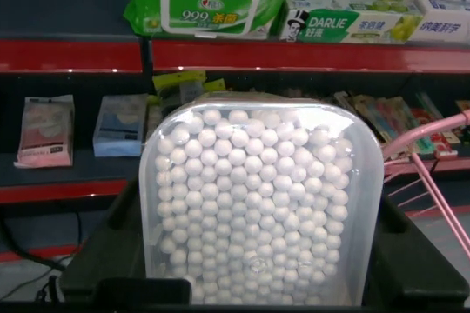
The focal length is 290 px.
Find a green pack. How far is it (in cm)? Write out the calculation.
Location: (207, 18)
Endpoints: (127, 19), (273, 19)
Apparent span = 273 - 127 = 146 px
Physical span: about 19.7 cm
Depth = focal length * physical span / apparent span = 290 * 19.7 / 146 = 39.1 cm
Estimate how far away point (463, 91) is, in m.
1.043
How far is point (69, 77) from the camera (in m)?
0.796
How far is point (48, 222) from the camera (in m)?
1.040
